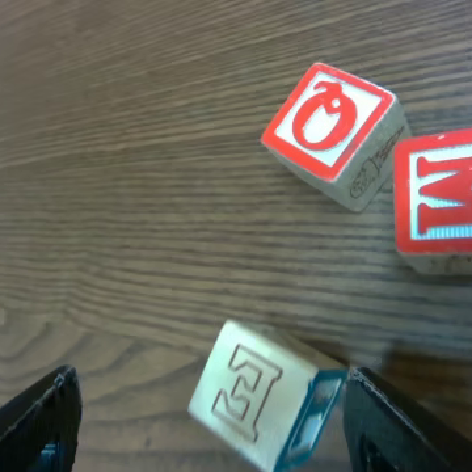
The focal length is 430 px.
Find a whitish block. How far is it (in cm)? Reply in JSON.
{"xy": [270, 386], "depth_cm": 11.3}
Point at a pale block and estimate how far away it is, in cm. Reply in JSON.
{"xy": [471, 220], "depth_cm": 9.7}
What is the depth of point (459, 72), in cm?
13.6
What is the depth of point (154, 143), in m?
0.20
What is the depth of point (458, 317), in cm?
12.0
